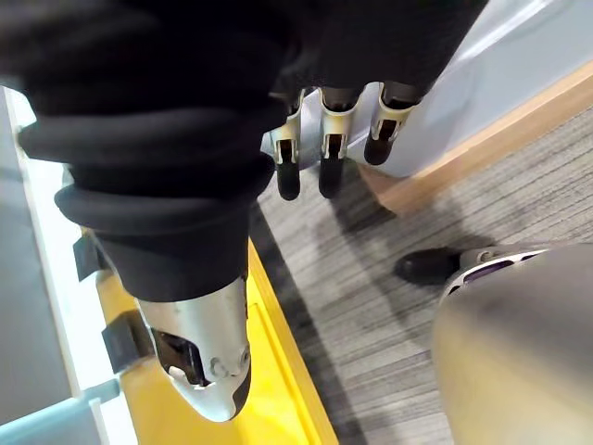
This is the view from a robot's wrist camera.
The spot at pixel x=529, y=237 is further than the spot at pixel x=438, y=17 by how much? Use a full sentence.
Subtracting the depth of the spot at pixel x=438, y=17 from that of the spot at pixel x=529, y=237 gives 41.3 cm.
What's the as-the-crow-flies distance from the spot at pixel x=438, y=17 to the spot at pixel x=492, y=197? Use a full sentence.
A straight line from the spot at pixel x=438, y=17 to the spot at pixel x=492, y=197 would be 54.6 cm long.
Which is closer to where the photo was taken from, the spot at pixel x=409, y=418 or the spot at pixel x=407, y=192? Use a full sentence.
Between the spot at pixel x=409, y=418 and the spot at pixel x=407, y=192, the one that comes first in depth is the spot at pixel x=407, y=192.
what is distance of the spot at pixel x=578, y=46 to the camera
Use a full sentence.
The z-distance from the camera to the spot at pixel x=578, y=46 is 25.1 cm.
